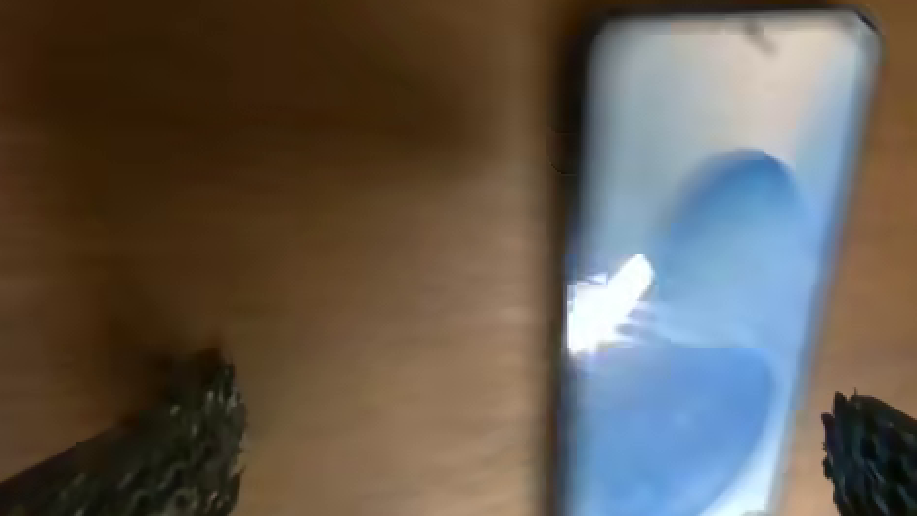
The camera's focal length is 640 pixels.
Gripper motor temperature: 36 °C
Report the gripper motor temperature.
36 °C

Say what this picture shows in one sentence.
A blurry close-up shows a smartphone with a lit or glossy blue-and-white screen on a brown surface, with dark, textured gripper fingers at the lower edges.

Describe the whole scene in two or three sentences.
A phone with a dark edge and rounded blue shapes on its pale screen lies on a brown, wood-like surface, towards the right of the view. A bright white glare shines off the screen, and the image is blurry. Two dark, bumpy gripper fingertips poke in at the lower left and lower right.

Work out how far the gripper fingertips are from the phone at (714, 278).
roughly 63 mm

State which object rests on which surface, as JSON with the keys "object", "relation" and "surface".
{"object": "phone", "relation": "on", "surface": "brown surface"}

